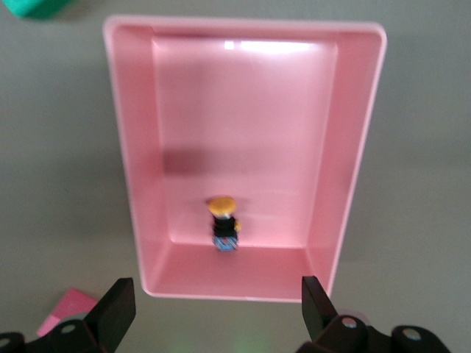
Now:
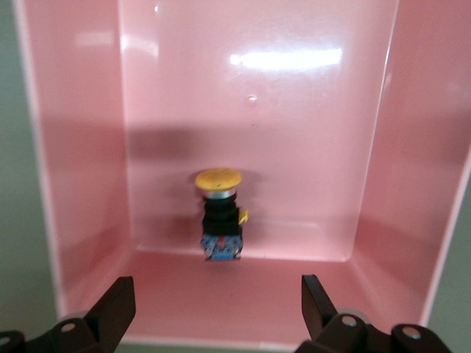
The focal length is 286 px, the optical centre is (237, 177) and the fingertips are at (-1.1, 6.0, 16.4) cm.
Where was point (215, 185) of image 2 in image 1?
[220, 211]
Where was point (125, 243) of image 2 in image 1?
[166, 239]
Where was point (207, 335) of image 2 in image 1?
[218, 293]
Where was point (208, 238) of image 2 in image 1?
[216, 238]
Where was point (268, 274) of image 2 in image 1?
[255, 257]
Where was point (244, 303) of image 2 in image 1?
[240, 275]
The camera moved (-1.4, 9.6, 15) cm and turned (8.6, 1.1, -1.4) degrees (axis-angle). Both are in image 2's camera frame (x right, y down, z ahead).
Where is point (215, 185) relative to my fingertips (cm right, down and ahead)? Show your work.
Match in image 1: (220, 211)
Lens distortion: small
With the camera's turn undone = (220, 211) rotated by (-8.6, -1.1, 1.4) degrees = (212, 255)
Disparity in y = 255 - 185 = 70 px
Pixels from centre = 255 - 177 = 78 px
Depth = (focal length × move down - pixels from centre × move ahead) / disparity = (286 × 9.6 - 78 × 15) / 70 = (2745.6 - 1170) / 70 = 1575.6 / 70 = 22.5 cm
Right of the camera = (x - centre x) × depth / focal length = (215 - 237) × 22.5 / 286 = -1.7 cm
Down from the camera = (y - centre y) × depth / focal length = (185 - 177) × 22.5 / 286 = 0.6 cm
Offset = (right, down, depth) - fingertips = (-1.7, 0.6, 22.5) - (-1.1, 6.0, 16.4) = (-0.6, -5.4, 6.1) cm
Between the fingers? no
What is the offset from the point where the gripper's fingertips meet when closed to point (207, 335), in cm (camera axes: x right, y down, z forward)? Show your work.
Match in image 1: (218, 293)
Lens distortion: small
With the camera's turn undone = (218, 293) rotated by (-8.6, -1.1, 1.4) degrees = (207, 346)
Disparity in y = 346 - 335 = 11 px
Pixels from centre = 346 - 177 = 169 px
Depth = (focal length × move down - pixels from centre × move ahead) / disparity = (286 × 9.6 - 169 × 15) / 11 = (2745.6 - 2535) / 11 = 210.6 / 11 = 19.1 cm
Right of the camera = (x - centre x) × depth / focal length = (207 - 237) × 19.1 / 286 = -2.0 cm
Down from the camera = (y - centre y) × depth / focal length = (335 - 177) × 19.1 / 286 = 10.6 cm
Offset = (right, down, depth) - fingertips = (-2.0, 10.6, 19.1) - (-1.1, 6.0, 16.4) = (-0.9, 4.6, 2.7) cm
Between the fingers? no
